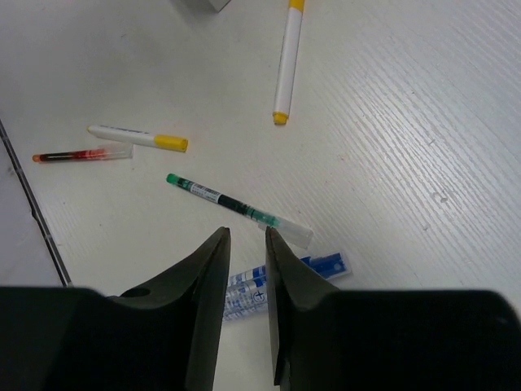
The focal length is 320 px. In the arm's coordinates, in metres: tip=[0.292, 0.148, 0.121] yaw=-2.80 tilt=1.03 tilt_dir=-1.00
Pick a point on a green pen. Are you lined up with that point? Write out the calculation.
Green pen: pixel (299, 235)
Spot straight below the gripper: (301, 234)
Offset right in the picture ≈ -0.001 m
Offset up in the picture ≈ -0.001 m
Picture right, in the arm's axes = (cos(yaw), sin(yaw)) = (cos(-2.80), sin(-2.80)) = (-0.942, -0.335)
Picture up, in the arm's axes = (-sin(yaw), cos(yaw)) = (0.335, -0.942)
Move = offset right × picture right + offset up × picture up = -0.001 × (-0.942, -0.335) + (-0.001) × (0.335, -0.942) = (0.001, 0.001) m
New position = tip + move = (0.292, 0.148) + (0.001, 0.001) = (0.293, 0.149) m
Distance to move = √(0.001² + 0.001²) = 0.001 m
Lined up (within 0.02 m)? 0.001 < 0.02, so yes
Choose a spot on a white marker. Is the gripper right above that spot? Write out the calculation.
White marker: pixel (172, 142)
Spot straight below the gripper: (301, 234)
Offset right in the picture ≈ -0.117 m
Offset up in the picture ≈ 0.082 m
Picture right, in the arm's axes = (cos(yaw), sin(yaw)) = (cos(-2.80), sin(-2.80)) = (-0.942, -0.335)
Picture up, in the arm's axes = (-sin(yaw), cos(yaw)) = (0.335, -0.942)
Move = offset right × picture right + offset up × picture up = -0.117 × (-0.942, -0.335) + 0.082 × (0.335, -0.942) = (0.138, -0.038) m
New position = tip + move = (0.292, 0.148) + (0.138, -0.038) = (0.430, 0.110) m
Distance to move = √(0.138² + (-0.038)²) = 0.143 m
Lined up (within 0.02 m)? 0.143 ≥ 0.02, so no
